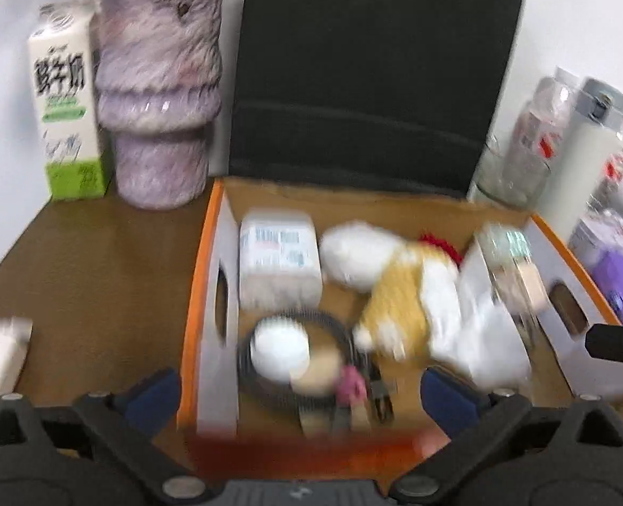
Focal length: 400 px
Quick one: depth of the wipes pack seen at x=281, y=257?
30.9 cm
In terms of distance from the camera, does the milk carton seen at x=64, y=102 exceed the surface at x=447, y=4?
yes
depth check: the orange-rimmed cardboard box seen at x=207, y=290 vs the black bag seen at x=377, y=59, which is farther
the black bag
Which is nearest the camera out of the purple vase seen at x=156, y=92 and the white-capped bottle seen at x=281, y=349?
the white-capped bottle
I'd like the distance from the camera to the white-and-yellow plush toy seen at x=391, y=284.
28.6 cm
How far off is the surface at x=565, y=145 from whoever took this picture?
37.6 cm
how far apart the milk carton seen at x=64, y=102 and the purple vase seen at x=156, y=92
12.1 cm
